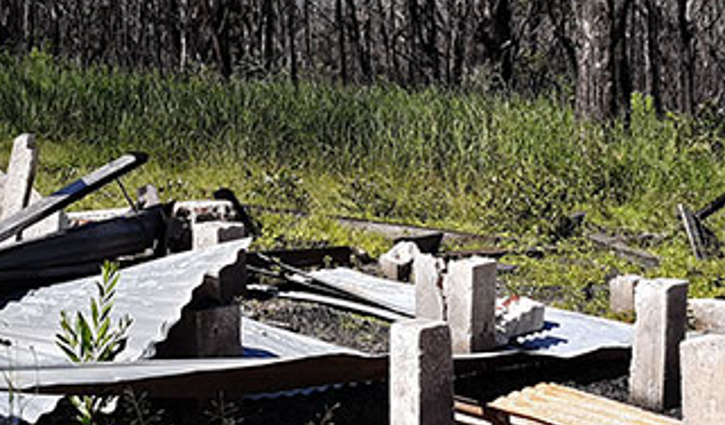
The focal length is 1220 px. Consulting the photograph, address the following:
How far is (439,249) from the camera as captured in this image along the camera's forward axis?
8384 millimetres

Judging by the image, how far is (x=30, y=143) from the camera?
7.51m

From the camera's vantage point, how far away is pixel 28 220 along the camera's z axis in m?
6.41

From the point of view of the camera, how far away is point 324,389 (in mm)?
5483

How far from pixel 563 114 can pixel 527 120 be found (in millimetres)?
536

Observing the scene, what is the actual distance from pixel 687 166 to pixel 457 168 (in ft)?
7.36

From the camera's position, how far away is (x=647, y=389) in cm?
525

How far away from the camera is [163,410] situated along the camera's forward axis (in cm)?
514

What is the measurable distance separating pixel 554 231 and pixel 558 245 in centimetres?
44

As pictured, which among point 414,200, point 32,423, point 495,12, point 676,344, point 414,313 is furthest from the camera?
point 495,12

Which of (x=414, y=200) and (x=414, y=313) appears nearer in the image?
(x=414, y=313)

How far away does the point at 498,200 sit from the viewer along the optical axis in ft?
35.7

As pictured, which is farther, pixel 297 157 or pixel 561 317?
pixel 297 157

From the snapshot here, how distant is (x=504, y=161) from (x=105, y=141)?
4.21 metres

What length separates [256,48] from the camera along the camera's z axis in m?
25.2

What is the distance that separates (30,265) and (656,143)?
7.39 meters

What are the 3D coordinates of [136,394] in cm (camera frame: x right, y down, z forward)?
(-85, 69, 456)

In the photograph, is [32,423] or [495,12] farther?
[495,12]

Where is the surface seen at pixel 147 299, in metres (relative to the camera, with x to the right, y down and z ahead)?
(-0.94, 0.38, 5.34)

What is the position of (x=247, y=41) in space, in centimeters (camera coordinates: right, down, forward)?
(-236, -347, 2524)

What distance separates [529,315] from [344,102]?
8.20 m

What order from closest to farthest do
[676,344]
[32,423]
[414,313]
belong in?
[32,423]
[676,344]
[414,313]

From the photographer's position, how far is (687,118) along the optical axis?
13333 mm
